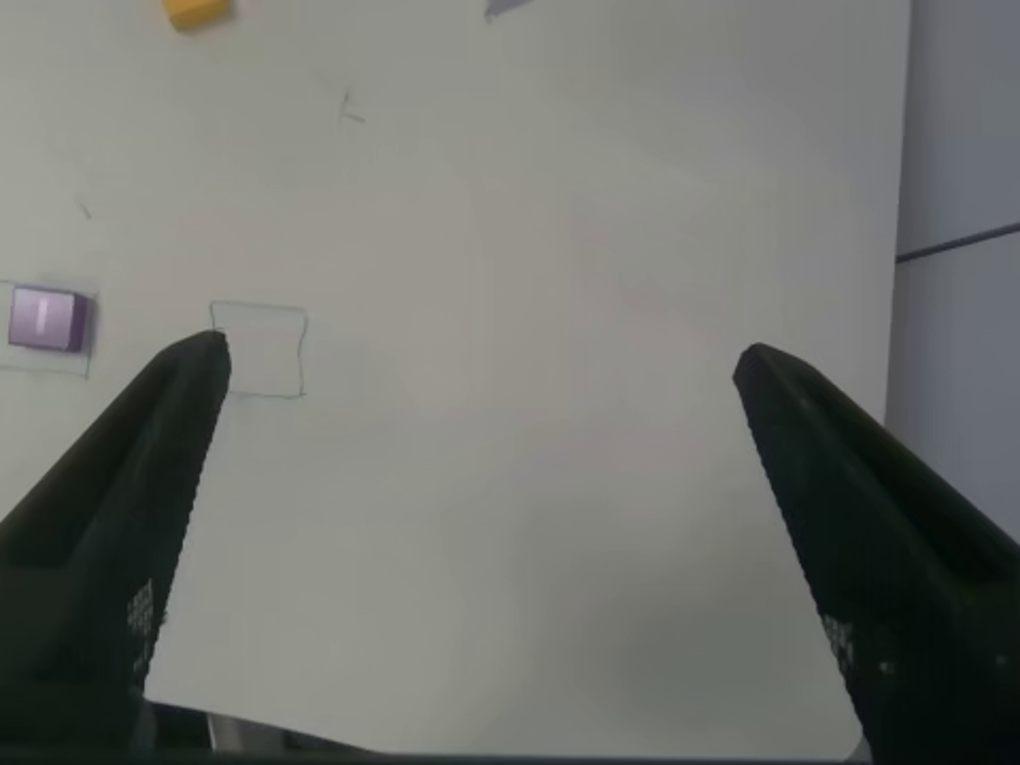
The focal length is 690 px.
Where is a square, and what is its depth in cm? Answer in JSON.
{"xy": [266, 328], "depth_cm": 36.4}
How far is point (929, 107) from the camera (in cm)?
39.7
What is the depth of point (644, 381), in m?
0.383
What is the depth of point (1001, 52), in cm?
35.5
